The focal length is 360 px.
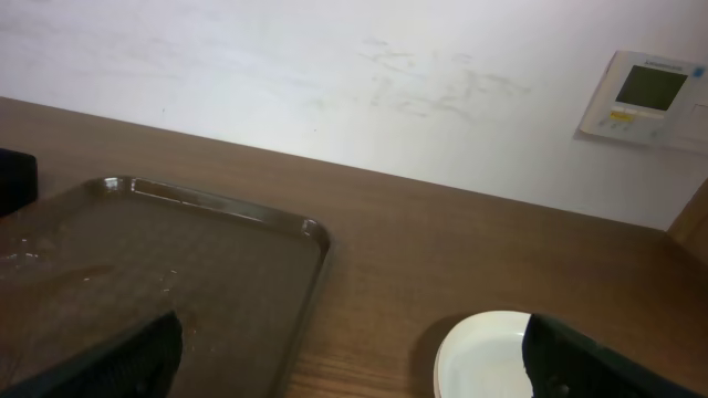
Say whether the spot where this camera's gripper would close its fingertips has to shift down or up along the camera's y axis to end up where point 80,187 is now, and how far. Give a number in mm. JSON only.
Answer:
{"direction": "up", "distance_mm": 47}

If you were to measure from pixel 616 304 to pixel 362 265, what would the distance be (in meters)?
0.311

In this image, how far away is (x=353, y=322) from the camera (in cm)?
32.8

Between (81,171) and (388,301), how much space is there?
0.430m

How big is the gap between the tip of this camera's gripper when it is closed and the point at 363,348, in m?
0.229

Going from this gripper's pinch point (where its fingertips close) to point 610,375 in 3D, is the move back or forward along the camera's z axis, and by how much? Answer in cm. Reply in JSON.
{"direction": "back", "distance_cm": 3.1}

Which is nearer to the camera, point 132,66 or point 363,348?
point 363,348

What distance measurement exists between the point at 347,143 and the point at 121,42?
0.408m

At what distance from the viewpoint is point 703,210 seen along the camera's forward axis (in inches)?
23.14

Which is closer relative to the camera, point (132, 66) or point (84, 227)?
point (84, 227)

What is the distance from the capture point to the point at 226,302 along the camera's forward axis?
0.320m

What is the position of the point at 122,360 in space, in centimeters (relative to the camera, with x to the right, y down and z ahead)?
(-4.6, 3.3, 7.2)

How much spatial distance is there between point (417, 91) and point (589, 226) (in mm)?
373

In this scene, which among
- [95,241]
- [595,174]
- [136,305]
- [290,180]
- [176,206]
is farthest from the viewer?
[595,174]

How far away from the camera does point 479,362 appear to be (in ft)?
1.000

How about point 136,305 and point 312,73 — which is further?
point 312,73

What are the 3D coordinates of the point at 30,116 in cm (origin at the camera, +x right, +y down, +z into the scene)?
(-52.7, -13.3, 58.4)

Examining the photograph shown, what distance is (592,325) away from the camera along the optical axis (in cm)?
38.6

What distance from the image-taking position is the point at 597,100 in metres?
0.547

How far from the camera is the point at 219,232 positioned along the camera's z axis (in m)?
0.406

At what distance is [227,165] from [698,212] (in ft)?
2.552

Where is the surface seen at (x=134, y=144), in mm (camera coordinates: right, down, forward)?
(-343, -85, 565)

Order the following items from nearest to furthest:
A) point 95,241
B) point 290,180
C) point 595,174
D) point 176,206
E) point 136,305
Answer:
1. point 136,305
2. point 95,241
3. point 176,206
4. point 290,180
5. point 595,174

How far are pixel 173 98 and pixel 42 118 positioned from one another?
0.682 ft

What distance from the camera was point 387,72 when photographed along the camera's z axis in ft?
1.861

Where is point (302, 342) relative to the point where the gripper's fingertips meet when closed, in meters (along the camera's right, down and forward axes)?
(-0.039, 0.083, 0.198)

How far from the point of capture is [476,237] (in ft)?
1.664
